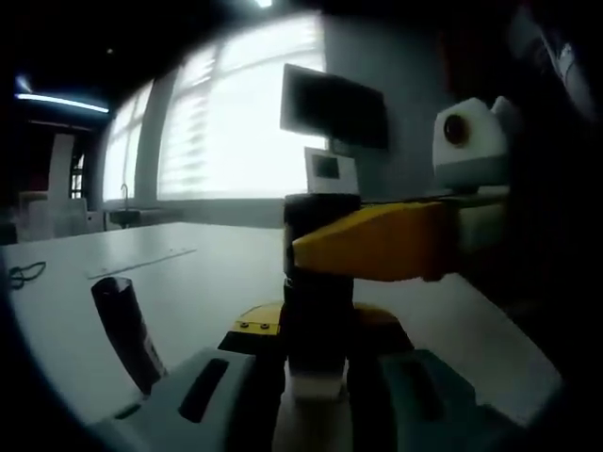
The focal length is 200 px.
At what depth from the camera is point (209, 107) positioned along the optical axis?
1.442 meters

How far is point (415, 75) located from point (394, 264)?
4.923 ft

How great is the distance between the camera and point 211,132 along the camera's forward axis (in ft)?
4.739

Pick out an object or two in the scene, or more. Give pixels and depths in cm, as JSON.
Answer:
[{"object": "monitor", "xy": [334, 104], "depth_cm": 89.0}, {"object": "white table", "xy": [188, 282], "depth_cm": 27.3}, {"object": "dark cosmetic bottle", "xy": [318, 306], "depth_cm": 8.8}]

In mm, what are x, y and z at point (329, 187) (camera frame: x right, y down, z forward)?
(107, -159, 978)

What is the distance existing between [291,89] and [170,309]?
3.089 feet

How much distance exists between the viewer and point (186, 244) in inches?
19.65

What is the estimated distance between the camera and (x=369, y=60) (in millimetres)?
1027

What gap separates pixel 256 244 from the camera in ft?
1.789

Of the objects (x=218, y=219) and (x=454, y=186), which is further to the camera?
(x=218, y=219)

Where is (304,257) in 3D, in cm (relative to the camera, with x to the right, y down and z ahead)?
(-0.1, 1.3, 6.7)

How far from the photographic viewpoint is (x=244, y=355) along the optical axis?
0.209 feet

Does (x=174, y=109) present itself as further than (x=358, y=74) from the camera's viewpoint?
Yes

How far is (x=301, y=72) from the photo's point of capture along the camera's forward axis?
2.591 ft

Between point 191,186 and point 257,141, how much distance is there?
2.453 ft

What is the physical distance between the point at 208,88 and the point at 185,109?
34.6 cm

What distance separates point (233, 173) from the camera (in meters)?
1.404

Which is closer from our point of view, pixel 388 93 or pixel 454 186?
pixel 454 186
